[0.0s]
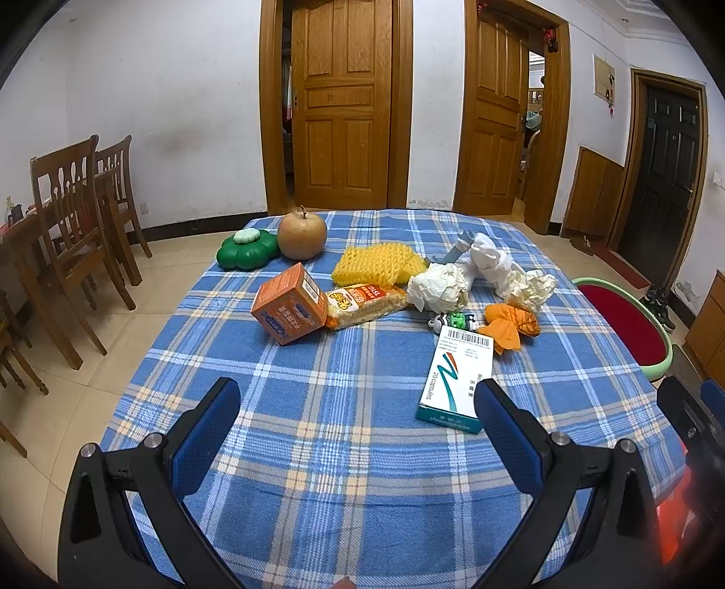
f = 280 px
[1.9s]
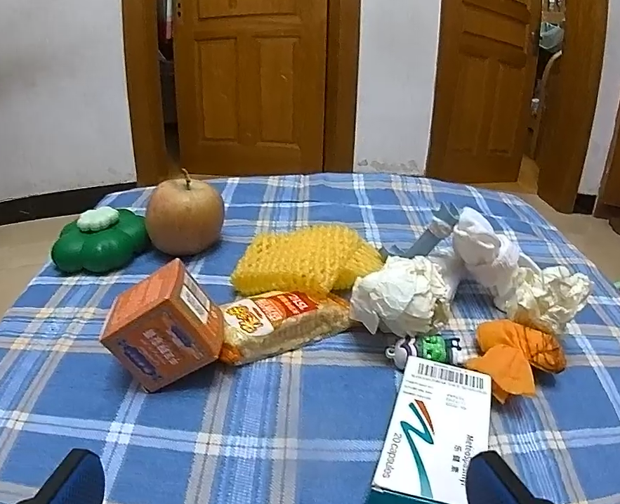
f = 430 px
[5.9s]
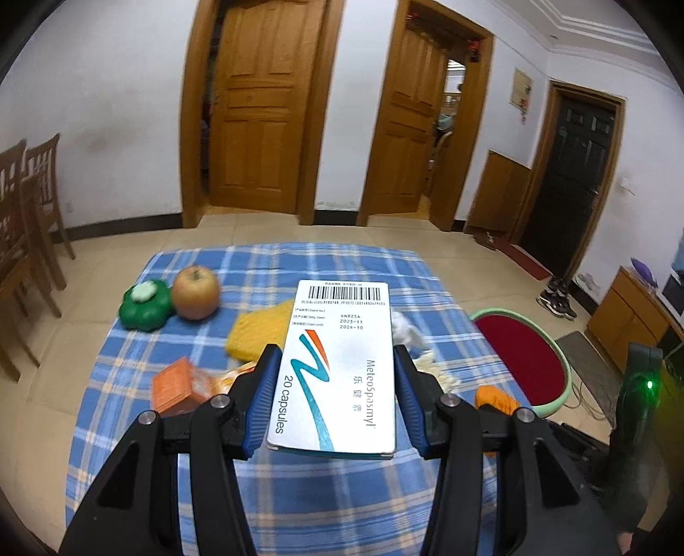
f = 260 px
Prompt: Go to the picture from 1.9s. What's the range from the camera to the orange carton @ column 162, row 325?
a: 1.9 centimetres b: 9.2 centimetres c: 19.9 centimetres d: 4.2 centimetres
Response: c

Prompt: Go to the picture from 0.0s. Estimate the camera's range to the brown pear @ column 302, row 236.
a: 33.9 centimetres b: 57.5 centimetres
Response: a

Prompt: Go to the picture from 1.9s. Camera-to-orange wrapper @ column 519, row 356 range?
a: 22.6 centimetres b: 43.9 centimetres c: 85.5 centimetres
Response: a

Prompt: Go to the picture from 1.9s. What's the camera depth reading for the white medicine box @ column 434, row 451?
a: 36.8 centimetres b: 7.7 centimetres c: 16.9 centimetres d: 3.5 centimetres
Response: c

